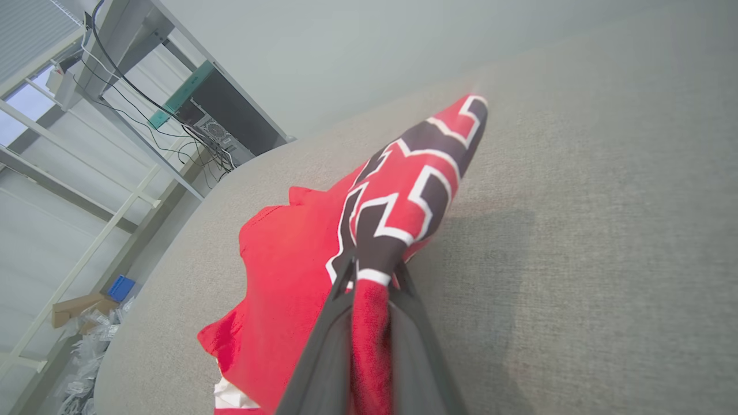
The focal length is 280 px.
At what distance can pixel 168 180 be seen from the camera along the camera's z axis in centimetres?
195.1

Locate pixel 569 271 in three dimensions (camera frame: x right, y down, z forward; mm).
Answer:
(95, 19, 132)

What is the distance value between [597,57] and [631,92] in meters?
0.060

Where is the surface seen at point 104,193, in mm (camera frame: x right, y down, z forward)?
(-1622, -232, 1699)

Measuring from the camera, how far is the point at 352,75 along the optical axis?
62.2cm

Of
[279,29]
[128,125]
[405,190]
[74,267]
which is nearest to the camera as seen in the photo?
[405,190]

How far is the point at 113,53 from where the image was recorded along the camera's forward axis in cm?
82.9

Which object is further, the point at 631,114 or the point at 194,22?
the point at 194,22

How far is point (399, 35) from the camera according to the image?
20.64 inches

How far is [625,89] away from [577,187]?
0.085m

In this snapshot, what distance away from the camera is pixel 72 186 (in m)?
1.587

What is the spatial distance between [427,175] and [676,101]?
175 millimetres

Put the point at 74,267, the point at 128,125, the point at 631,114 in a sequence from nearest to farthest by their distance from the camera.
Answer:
the point at 631,114
the point at 128,125
the point at 74,267

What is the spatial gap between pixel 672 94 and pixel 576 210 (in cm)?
9.5

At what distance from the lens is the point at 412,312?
7.1cm

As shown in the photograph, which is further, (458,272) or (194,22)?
(194,22)

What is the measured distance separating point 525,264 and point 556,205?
39 millimetres

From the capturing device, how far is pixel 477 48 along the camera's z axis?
50.0cm

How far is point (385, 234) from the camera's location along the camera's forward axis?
8.0cm

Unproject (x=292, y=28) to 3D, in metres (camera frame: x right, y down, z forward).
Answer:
(-0.157, -0.418, 0.575)

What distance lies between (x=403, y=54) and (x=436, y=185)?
1.871ft

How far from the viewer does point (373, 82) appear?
617 mm

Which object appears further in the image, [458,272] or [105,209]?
[105,209]
